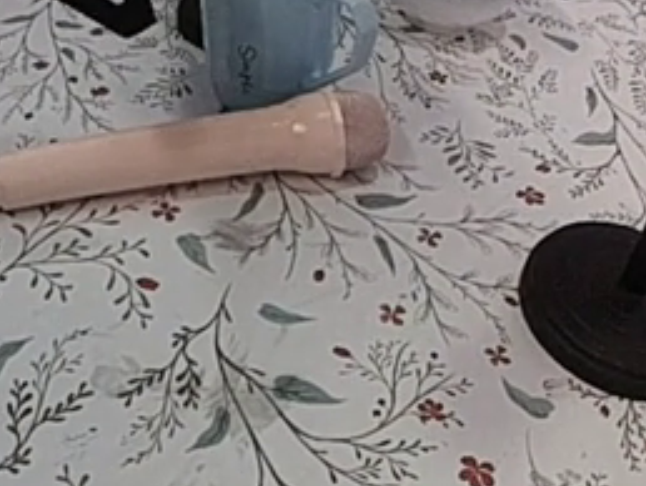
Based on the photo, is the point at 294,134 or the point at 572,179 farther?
the point at 572,179

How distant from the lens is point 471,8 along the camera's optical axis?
589 mm

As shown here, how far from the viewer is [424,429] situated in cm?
36.3

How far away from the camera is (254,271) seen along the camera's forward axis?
42.3cm

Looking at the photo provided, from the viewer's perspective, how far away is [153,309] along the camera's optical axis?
0.40 m

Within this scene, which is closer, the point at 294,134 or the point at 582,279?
the point at 582,279

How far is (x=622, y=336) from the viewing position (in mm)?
393

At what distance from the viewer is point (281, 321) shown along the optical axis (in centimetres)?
40.0

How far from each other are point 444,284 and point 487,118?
16.1cm

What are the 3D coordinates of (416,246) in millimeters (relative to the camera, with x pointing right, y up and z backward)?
(49, -2, -449)

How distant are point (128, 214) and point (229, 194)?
0.06 metres

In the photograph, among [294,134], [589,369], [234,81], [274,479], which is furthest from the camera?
[234,81]

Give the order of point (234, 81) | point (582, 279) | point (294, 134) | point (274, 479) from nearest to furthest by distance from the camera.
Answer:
point (274, 479), point (582, 279), point (294, 134), point (234, 81)

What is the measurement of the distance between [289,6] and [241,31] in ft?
0.11

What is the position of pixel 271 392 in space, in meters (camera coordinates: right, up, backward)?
(-0.022, -0.065, -0.370)

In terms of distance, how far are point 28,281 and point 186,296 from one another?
0.260ft

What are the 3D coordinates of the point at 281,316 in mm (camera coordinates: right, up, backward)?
(-20, -35, -402)

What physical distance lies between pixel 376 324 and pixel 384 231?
0.07 m

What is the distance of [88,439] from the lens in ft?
1.11

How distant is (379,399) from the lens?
0.37 meters

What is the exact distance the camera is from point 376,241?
0.45m

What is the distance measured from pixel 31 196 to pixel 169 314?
106mm

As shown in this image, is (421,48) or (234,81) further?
(421,48)
